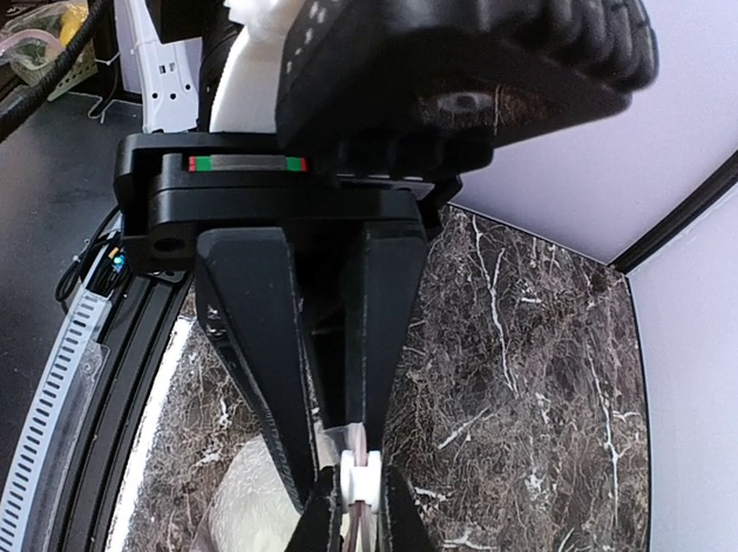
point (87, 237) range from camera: 41.8 cm
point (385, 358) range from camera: 9.9 cm
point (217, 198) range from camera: 8.4 cm
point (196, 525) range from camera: 31.1 cm
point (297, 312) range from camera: 8.9 cm
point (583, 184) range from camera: 59.2 cm
